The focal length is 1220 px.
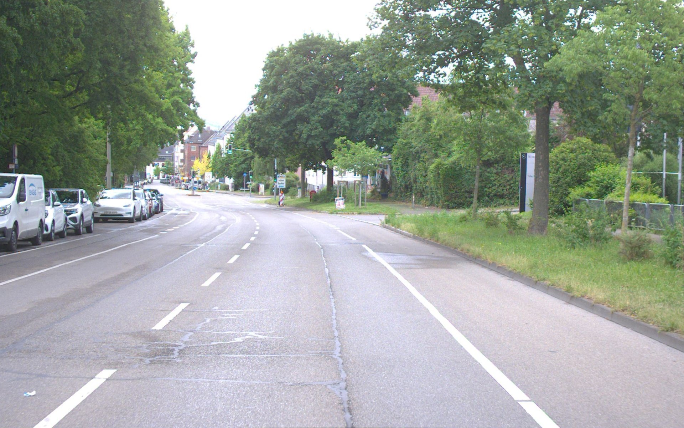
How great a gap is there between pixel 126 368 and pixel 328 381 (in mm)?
1844

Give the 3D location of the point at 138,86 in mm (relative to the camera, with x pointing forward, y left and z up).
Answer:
(52922, 8748, 5278)

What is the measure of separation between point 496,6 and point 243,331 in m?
19.5

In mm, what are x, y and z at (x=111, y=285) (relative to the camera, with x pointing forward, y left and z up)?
(19328, 3617, -1198)

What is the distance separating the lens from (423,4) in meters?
33.0

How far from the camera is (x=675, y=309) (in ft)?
46.3

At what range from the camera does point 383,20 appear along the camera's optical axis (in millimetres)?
33071

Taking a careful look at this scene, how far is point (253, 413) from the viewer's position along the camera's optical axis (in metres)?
8.48

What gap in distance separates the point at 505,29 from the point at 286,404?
21.0m

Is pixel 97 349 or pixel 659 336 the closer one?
pixel 97 349

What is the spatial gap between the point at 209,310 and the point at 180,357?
4.38 metres

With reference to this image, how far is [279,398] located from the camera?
9079 mm

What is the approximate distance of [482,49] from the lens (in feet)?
92.0

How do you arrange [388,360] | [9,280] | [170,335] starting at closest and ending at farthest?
[388,360] < [170,335] < [9,280]

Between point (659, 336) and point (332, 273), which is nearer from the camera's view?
point (659, 336)

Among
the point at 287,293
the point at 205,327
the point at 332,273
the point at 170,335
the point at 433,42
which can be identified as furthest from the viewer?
the point at 433,42

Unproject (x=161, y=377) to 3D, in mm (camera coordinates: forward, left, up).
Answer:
(10054, 1465, -1368)

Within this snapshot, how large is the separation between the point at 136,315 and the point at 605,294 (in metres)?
6.20

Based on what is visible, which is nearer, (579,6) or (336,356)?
(336,356)

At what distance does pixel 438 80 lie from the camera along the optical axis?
3472 centimetres

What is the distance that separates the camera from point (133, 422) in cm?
811

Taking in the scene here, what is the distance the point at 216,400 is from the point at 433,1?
2111 cm

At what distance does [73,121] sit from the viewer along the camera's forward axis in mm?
51486
